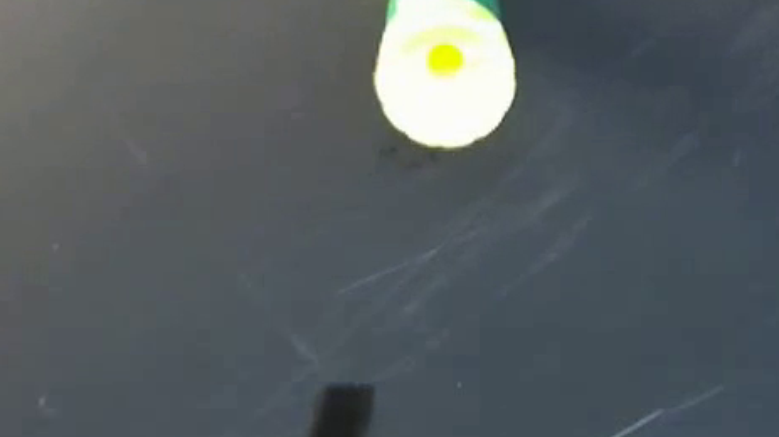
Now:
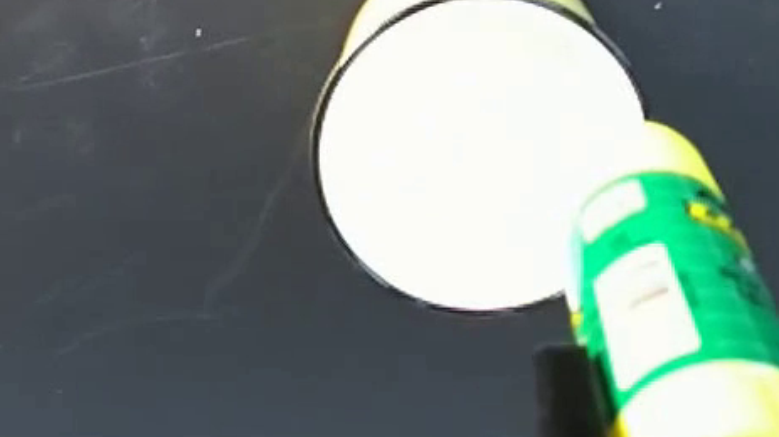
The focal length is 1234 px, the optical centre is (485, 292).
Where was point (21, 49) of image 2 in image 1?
[738, 69]
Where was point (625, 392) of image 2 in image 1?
moved
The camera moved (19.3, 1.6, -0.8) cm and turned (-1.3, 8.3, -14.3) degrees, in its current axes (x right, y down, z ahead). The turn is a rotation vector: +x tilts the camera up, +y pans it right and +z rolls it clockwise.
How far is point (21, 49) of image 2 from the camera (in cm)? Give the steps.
Same point in image 1: (738, 69)
Lens distortion: small
With the camera's turn undone = (738, 69) rotated by (1.3, -8.3, 14.3) degrees = (608, 92)
Disparity in x = 608 - 21 = 587 px
Pixels from centre = 608 - 485 = 123 px
Depth = (focal length * move right - pixels from centre * move ahead) / disparity = (1234 * 19.3 - 123 * (-0.8)) / 587 = (23816.2 - (-98.4)) / 587 = 23914.6 / 587 = 40.7 cm
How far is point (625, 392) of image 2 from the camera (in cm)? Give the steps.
Same point in image 1: it moved, so can't triangulate
Estimated depth ~ 15.0 cm
